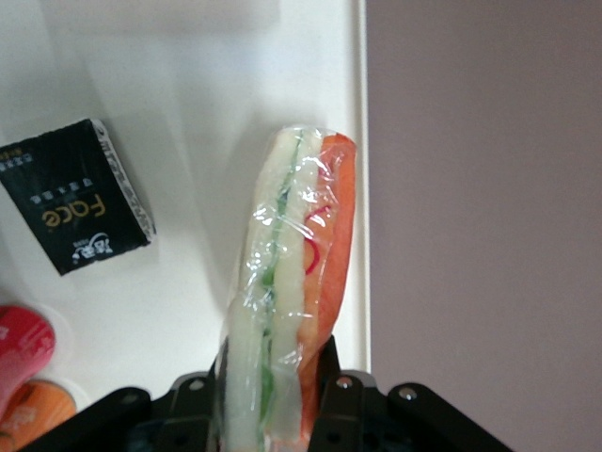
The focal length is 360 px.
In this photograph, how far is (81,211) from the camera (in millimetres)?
190

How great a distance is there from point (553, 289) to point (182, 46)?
32.4 cm

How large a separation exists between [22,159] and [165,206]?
74 millimetres

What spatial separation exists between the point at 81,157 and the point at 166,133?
0.158 feet

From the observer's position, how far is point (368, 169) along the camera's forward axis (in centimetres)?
24.0

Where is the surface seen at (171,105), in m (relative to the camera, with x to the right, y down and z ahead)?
(-0.078, -0.070, 0.210)

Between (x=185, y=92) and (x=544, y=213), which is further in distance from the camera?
(x=544, y=213)

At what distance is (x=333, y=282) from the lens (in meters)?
0.136

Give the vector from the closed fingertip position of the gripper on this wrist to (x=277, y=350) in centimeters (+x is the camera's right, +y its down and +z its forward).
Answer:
(0.0, -1.1, -3.2)

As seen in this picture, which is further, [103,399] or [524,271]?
[524,271]

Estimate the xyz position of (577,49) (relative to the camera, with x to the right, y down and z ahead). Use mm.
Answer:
(183, -119, 242)

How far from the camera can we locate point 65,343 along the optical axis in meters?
0.237

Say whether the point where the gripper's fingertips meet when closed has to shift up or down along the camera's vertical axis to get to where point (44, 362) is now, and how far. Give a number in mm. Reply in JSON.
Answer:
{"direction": "down", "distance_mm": 33}

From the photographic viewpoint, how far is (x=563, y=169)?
0.868 ft

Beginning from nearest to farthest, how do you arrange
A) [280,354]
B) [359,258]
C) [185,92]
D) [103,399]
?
[103,399]
[280,354]
[185,92]
[359,258]

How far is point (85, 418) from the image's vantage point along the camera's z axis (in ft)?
0.306

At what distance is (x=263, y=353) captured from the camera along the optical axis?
0.122m

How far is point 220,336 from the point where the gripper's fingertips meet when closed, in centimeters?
11.2

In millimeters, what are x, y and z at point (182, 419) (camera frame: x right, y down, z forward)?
(-29, 46, 86)

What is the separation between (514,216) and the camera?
0.879 ft

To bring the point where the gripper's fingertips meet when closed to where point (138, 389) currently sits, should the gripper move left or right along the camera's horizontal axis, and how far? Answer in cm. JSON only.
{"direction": "left", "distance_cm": 3.9}

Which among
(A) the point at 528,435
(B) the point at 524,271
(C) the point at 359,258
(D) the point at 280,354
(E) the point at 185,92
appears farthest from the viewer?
(A) the point at 528,435

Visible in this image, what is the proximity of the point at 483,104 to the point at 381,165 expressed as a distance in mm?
80

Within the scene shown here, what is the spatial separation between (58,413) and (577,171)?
39.8 cm

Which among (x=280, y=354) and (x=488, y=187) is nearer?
(x=280, y=354)

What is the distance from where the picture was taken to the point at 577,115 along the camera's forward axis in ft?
0.835

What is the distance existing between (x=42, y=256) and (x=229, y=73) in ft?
0.522
